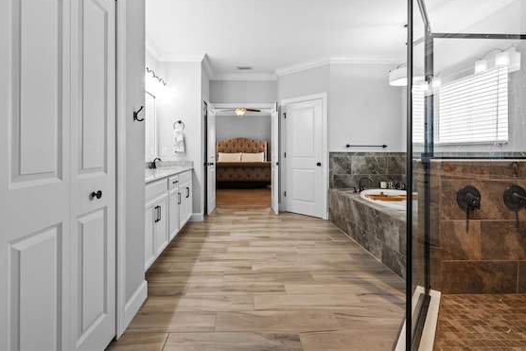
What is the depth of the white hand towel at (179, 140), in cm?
440.6
